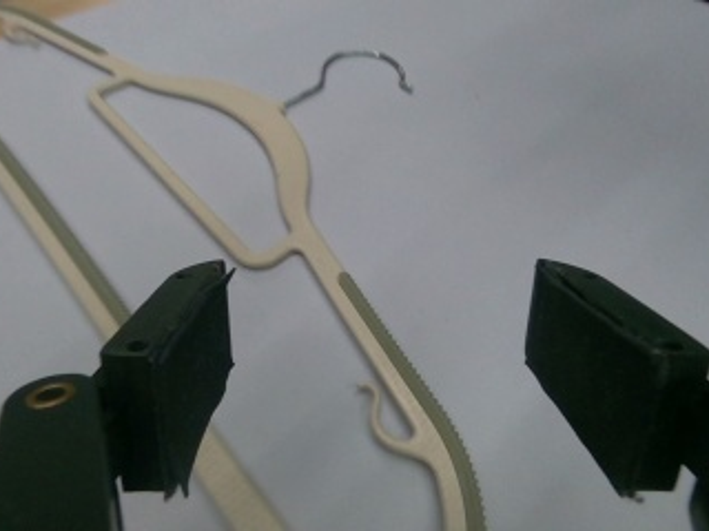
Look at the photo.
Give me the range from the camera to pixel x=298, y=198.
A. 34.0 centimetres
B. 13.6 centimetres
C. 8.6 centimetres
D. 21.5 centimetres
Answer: D. 21.5 centimetres
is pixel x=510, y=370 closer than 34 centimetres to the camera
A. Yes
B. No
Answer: A. Yes
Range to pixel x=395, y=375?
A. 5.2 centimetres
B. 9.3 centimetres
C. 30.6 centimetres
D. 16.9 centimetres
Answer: D. 16.9 centimetres
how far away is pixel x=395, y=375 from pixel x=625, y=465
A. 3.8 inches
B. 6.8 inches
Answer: A. 3.8 inches
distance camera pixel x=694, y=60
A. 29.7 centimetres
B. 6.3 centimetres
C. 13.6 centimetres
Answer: A. 29.7 centimetres
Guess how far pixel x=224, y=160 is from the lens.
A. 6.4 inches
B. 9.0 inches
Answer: B. 9.0 inches
